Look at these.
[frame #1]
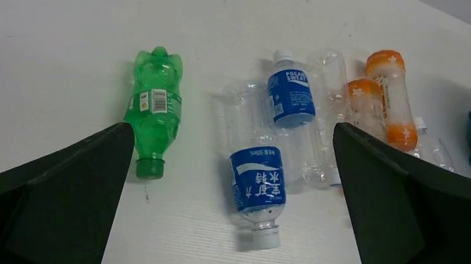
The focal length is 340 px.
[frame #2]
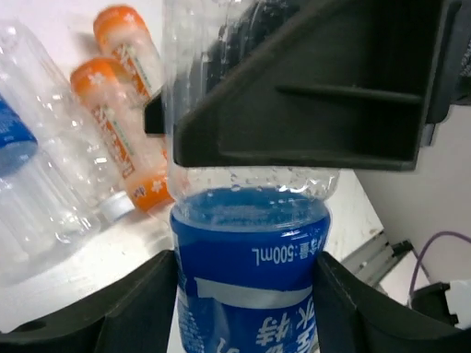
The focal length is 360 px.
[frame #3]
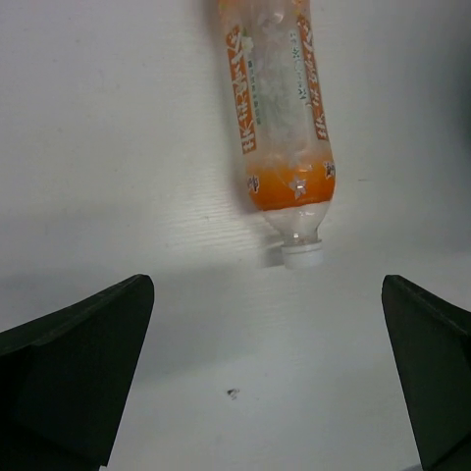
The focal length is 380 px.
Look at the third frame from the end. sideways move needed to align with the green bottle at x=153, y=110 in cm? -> Probably 9.6 centimetres left.
